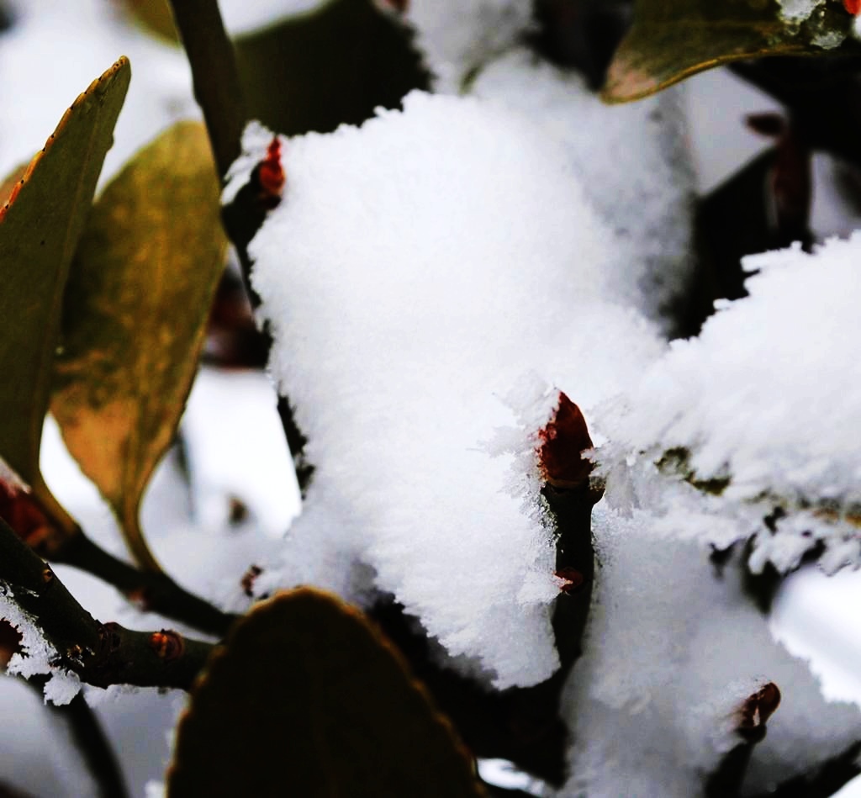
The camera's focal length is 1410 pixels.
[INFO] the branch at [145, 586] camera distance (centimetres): 13.4
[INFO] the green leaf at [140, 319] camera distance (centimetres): 14.3
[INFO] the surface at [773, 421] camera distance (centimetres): 9.2
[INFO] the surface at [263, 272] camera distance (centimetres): 12.2
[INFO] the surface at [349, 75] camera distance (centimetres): 16.8
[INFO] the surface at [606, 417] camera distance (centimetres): 9.6
